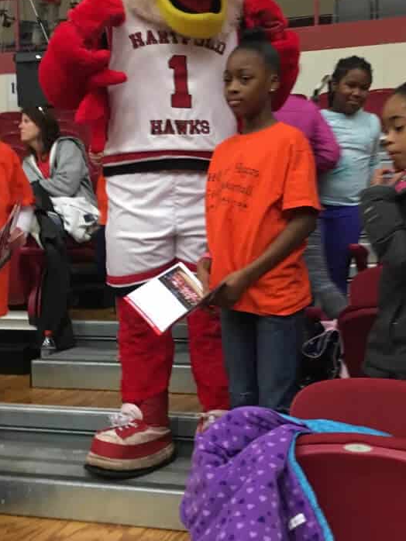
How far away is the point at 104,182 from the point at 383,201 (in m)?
0.92

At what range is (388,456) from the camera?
1.25 m

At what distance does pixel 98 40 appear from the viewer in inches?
81.5

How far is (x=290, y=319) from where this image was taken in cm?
191

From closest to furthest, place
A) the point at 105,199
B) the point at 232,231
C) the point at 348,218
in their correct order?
the point at 232,231 → the point at 105,199 → the point at 348,218

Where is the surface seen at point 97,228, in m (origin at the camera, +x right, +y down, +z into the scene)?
(-0.48, -0.19, 3.50)

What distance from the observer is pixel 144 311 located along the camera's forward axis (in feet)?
5.89

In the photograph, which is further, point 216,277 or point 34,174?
point 34,174

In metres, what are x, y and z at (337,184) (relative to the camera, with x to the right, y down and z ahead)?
(0.51, -0.33, 2.89)

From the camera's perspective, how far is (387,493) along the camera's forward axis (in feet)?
4.25

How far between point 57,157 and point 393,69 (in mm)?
4507

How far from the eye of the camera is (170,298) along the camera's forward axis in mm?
1837

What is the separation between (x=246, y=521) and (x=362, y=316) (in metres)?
0.86

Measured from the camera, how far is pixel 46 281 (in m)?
3.09

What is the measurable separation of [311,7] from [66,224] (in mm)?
7853

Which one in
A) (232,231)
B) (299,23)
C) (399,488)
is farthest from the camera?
(299,23)

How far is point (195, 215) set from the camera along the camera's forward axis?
2.15 meters

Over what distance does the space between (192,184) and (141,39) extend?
0.43 meters

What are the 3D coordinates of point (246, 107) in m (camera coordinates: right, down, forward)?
(0.11, -0.42, 1.93)

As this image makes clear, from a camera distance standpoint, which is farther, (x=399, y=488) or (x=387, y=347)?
(x=387, y=347)

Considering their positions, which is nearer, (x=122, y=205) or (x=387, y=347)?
(x=387, y=347)

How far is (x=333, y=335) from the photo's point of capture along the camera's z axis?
6.84ft

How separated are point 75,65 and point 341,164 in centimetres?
125
